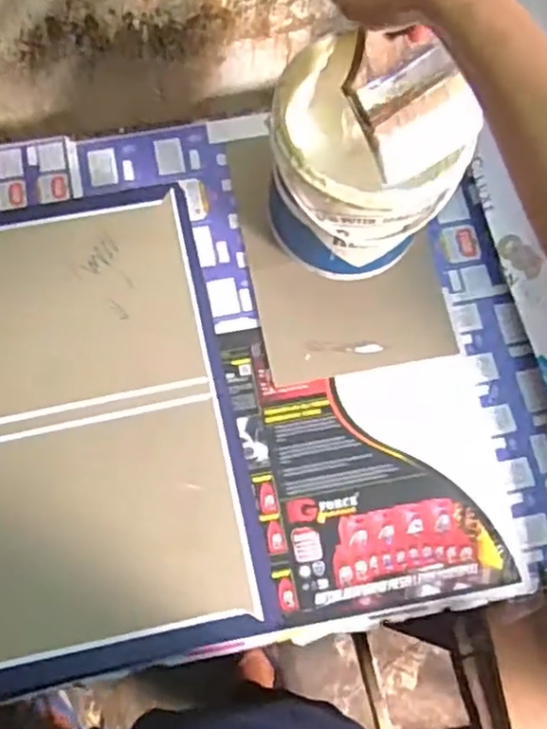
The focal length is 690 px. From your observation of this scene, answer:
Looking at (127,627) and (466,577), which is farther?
(466,577)

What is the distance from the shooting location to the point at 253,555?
0.63 meters

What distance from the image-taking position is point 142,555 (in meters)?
0.61

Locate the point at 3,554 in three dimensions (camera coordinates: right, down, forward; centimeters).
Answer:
(-23.8, 16.7, 60.4)

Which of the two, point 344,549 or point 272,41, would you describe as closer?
point 344,549

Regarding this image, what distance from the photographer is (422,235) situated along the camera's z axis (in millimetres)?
797

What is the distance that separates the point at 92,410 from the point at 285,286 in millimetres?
258

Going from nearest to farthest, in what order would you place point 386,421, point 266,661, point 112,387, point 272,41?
point 112,387
point 386,421
point 272,41
point 266,661

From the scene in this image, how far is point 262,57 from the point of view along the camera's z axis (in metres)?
0.89

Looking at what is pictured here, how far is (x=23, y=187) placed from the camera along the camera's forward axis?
0.79 metres

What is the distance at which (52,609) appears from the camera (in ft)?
1.97

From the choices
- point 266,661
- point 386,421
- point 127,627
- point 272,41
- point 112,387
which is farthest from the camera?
point 266,661

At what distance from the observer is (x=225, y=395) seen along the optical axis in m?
0.68

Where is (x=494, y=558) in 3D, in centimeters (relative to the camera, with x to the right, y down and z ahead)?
(22.2, 19.6, 71.2)

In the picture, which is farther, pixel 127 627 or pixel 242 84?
pixel 242 84

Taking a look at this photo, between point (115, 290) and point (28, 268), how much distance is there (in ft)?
0.27

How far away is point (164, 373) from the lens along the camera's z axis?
66.5 cm

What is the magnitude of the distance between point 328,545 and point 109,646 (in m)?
0.23

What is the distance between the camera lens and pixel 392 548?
2.327 ft

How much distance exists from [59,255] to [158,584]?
316 millimetres

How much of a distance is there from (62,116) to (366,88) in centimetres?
54.6

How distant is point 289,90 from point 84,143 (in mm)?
295

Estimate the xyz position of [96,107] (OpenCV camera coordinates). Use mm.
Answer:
(-235, -341, 910)
